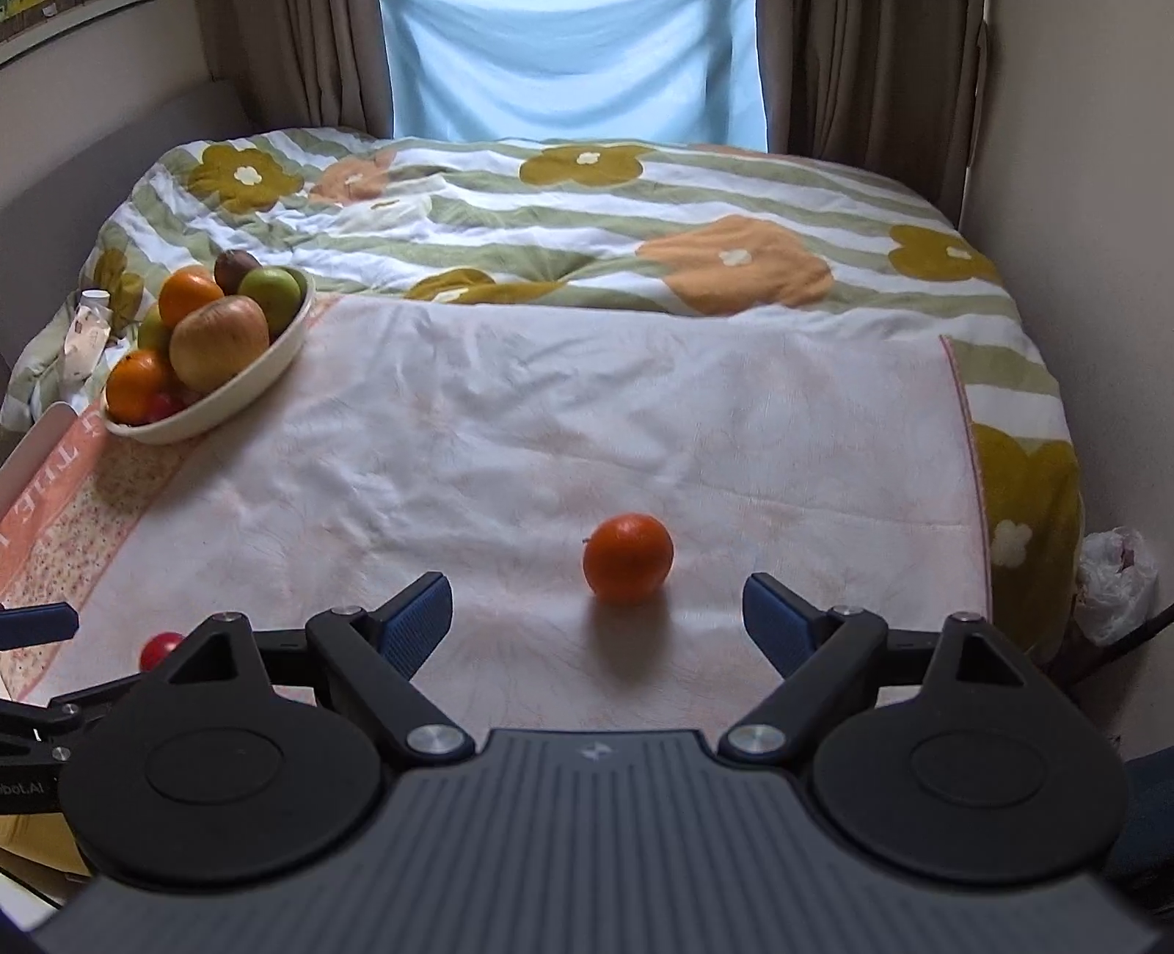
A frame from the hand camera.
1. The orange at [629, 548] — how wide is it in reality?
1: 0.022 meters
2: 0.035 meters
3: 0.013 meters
2
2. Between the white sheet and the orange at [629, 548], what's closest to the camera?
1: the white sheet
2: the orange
2
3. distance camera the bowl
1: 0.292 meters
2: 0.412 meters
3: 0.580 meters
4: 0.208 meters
1
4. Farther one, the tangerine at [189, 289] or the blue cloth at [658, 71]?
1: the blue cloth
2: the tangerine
1
